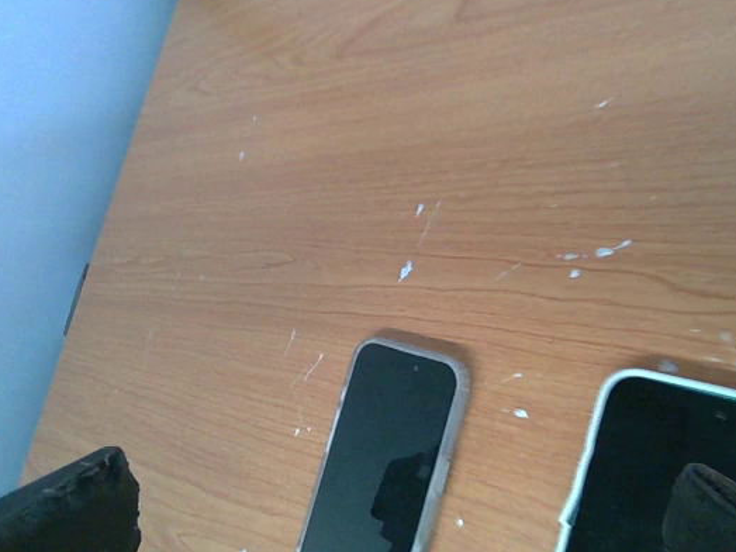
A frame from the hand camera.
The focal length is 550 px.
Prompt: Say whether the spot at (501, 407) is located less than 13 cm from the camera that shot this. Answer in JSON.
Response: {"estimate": false}

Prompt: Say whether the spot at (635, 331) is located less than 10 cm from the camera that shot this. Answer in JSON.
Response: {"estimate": false}

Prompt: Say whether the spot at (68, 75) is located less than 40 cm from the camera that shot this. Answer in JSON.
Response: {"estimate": false}

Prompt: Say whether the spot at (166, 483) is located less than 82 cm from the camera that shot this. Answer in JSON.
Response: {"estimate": true}

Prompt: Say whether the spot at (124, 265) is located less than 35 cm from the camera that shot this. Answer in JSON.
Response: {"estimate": false}

